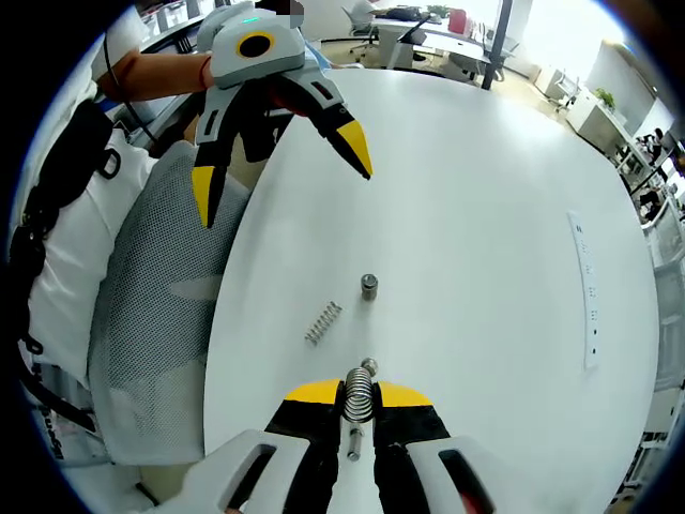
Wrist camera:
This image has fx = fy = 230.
For point <228, 393> and point <285, 460>, which is farther from the camera?
Answer: point <228, 393>
What distance is point <237, 401> from the camera at in mm?
Answer: 223
For this image, determine the depth of point <343, 433>. In mm, please.
Answer: 207
What's the depth to point <227, 315> in mm?
Answer: 257
i need the depth for point <362, 316>
In mm, please.
Answer: 248
How far back from the lens is point <505, 275> in mm?
Answer: 251
Point <228, 393> and point <237, 401>: distance in mm?
Answer: 15
